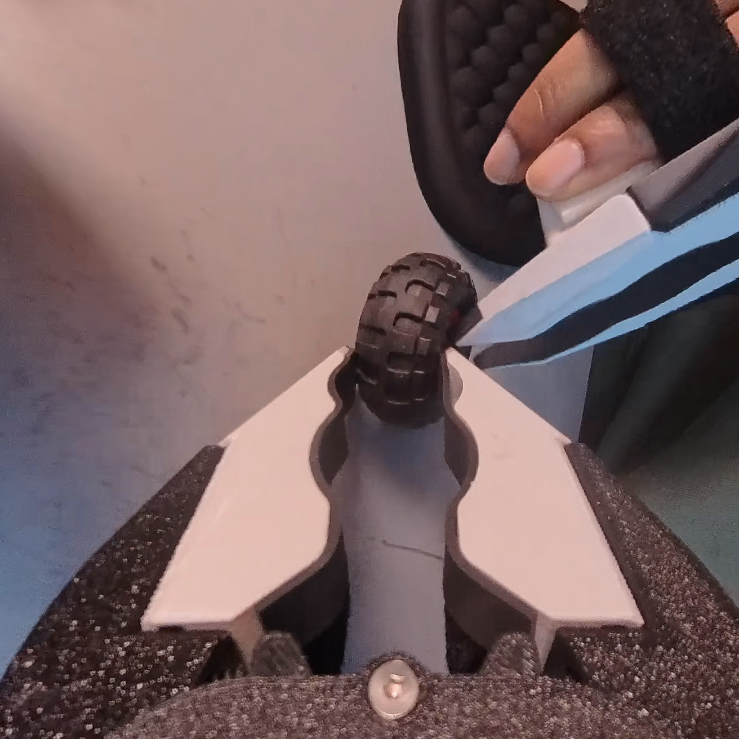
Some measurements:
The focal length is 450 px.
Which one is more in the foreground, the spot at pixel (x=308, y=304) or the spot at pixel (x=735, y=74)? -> the spot at pixel (x=735, y=74)
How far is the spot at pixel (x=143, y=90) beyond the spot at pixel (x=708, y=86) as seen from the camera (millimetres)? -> 42 mm
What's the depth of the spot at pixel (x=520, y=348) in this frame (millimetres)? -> 163 mm
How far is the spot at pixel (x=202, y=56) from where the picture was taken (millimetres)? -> 153 mm
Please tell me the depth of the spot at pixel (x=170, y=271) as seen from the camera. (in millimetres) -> 140 mm
